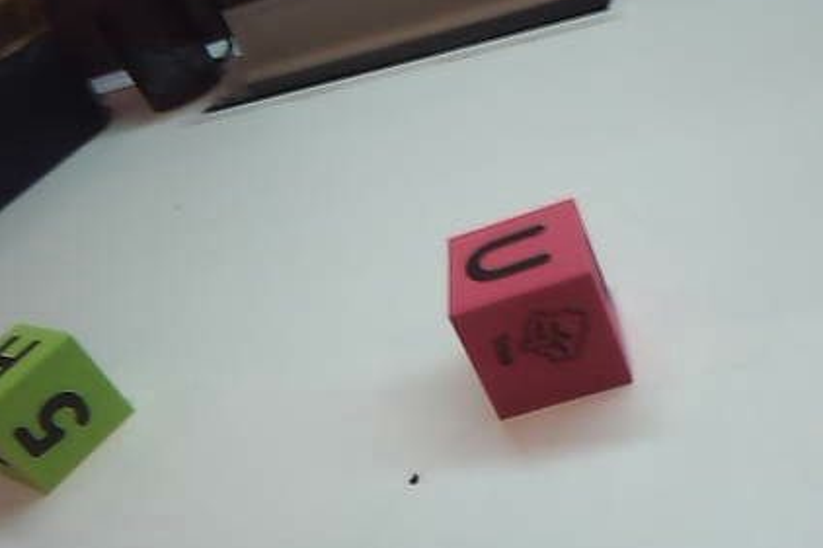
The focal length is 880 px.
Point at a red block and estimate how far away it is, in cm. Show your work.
Location: (533, 314)
Edges: (503, 223), (561, 401)
Span in the image = sqrt((561 - 503)^2 + (401 - 223)^2) = 187 px
Real span ≈ 6.8 cm
Distance = focal length * real span / span in the image = 880 * 6.8 / 187 = 32.0 cm
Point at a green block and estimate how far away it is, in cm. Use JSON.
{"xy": [30, 402], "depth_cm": 38.2}
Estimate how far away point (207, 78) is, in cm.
83.1
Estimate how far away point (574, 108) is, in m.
0.510
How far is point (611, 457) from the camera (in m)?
0.288
